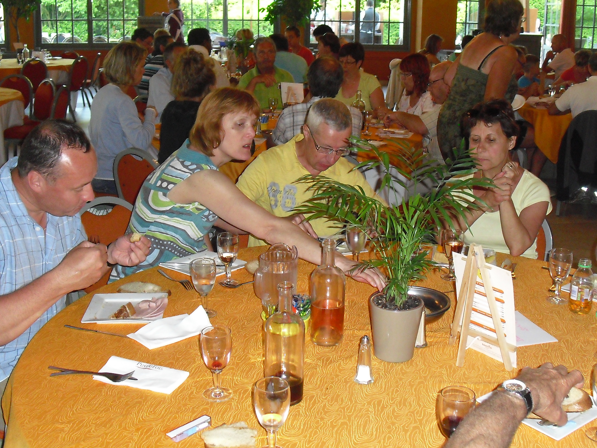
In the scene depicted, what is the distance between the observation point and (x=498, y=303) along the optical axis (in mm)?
1663

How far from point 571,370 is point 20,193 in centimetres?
166

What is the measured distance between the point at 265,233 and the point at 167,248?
459mm

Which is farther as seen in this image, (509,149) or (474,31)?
(474,31)

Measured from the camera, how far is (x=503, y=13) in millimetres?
3884

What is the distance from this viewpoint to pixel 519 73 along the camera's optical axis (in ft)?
15.3

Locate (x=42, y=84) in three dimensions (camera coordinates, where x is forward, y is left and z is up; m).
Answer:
(7.04, 2.84, 1.55)

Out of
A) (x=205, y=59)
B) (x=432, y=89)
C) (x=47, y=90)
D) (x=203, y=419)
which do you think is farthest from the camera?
(x=47, y=90)

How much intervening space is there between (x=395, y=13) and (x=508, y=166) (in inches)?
542

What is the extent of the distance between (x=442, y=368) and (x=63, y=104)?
6.35 metres

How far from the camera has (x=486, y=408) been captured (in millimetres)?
1207

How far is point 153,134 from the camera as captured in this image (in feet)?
16.3

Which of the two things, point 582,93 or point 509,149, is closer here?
point 509,149

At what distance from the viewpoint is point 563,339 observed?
6.02ft

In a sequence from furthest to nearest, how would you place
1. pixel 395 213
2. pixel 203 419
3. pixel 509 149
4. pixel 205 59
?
pixel 205 59 → pixel 509 149 → pixel 395 213 → pixel 203 419

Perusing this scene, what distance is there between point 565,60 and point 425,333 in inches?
380

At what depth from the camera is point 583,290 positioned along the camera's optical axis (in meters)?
2.01

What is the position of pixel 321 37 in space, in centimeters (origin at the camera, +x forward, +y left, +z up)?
(768, -28, 227)

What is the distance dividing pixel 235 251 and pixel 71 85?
31.3ft

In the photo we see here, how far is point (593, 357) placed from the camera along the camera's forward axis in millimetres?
1730

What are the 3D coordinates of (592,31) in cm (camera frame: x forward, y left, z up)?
(1596, -744, 487)

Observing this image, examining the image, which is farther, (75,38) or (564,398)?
(75,38)

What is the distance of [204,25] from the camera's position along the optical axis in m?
15.0
